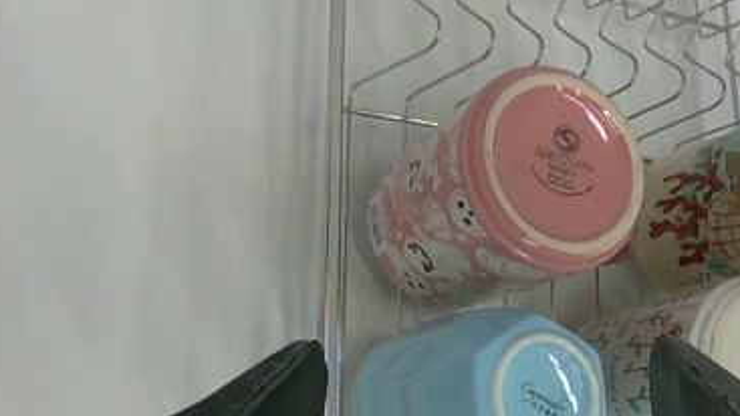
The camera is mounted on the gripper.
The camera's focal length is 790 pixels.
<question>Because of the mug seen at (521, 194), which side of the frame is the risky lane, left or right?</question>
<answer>right</answer>
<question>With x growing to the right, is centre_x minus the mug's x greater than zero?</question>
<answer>no</answer>
